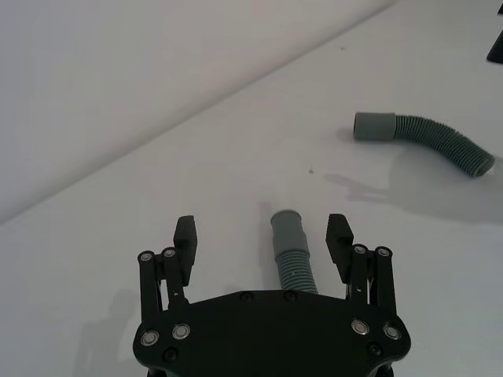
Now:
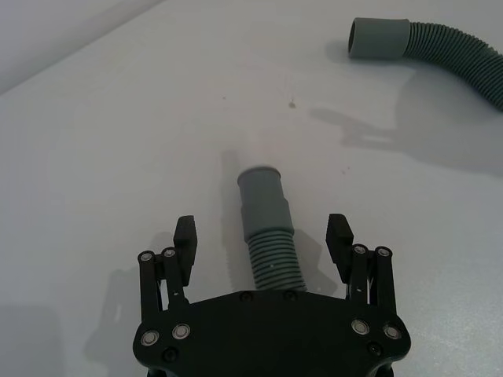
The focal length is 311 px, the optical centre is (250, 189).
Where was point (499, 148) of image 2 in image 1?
[469, 202]
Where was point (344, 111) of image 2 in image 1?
[350, 176]
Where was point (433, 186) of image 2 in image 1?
[417, 228]
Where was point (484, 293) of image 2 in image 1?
[457, 304]
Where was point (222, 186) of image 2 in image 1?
[261, 226]
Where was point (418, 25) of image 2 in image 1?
[402, 117]
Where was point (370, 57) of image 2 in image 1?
[370, 139]
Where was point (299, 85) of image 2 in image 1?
[317, 158]
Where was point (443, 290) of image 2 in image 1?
[425, 301]
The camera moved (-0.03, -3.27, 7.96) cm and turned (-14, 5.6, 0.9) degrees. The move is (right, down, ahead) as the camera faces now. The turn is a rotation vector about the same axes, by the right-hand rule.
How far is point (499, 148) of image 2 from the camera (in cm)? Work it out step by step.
Match in image 1: (469, 202)
Lens distortion: small
Without the rotation = (469, 202) rotated by (14, -5.6, -0.9) degrees = (430, 124)
Disparity in x = 430 - 499 = -69 px
Pixels from centre = 430 - 250 = 180 px
Depth = (focal length * move right - pixels from centre * move ahead) / disparity = (311 * (-0.03) - 180 * 7.96) / (-69) = (-9.33 - 1432.8) / (-69) = -1442.13 / (-69) = 20.9 cm
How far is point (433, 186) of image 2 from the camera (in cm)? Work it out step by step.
Match in image 1: (417, 228)
Lens distortion: small
Without the rotation = (417, 228) rotated by (14, -5.6, -0.9) degrees = (380, 149)
Disparity in x = 380 - 433 = -53 px
Pixels from centre = 380 - 250 = 130 px
Depth = (focal length * move right - pixels from centre * move ahead) / disparity = (311 * (-0.03) - 130 * 7.96) / (-53) = (-9.33 - 1034.8) / (-53) = -1044.13 / (-53) = 19.7 cm
